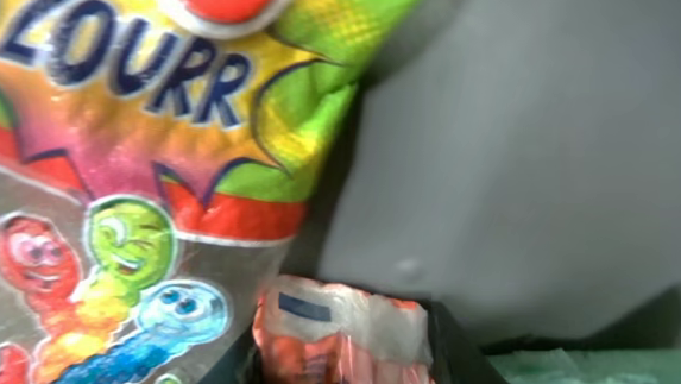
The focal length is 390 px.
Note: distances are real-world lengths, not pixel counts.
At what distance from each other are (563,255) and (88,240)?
102mm

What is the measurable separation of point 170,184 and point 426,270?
0.199ft

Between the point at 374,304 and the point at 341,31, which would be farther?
the point at 374,304

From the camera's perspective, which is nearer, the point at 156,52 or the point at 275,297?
the point at 156,52

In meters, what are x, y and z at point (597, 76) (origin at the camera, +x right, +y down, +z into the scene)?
(0.055, -0.025, 0.079)

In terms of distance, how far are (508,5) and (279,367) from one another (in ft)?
0.271

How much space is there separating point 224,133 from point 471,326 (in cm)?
7.6

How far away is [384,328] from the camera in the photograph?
88 millimetres

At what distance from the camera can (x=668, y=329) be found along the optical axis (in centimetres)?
9.5

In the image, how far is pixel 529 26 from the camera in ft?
0.254

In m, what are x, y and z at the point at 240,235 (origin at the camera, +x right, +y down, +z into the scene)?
(-0.019, 0.008, 0.075)

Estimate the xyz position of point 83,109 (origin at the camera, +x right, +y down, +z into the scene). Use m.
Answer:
(-0.041, -0.013, 0.063)

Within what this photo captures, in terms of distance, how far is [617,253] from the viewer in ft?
0.294

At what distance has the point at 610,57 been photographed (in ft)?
0.255

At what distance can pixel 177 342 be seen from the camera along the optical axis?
82 millimetres

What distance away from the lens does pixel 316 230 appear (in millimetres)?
94

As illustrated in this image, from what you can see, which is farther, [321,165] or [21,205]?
[321,165]

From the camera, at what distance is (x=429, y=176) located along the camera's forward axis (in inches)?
3.47

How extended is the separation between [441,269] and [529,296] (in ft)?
0.077

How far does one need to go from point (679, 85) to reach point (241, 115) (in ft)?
0.298

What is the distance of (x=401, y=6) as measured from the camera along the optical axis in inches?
2.71
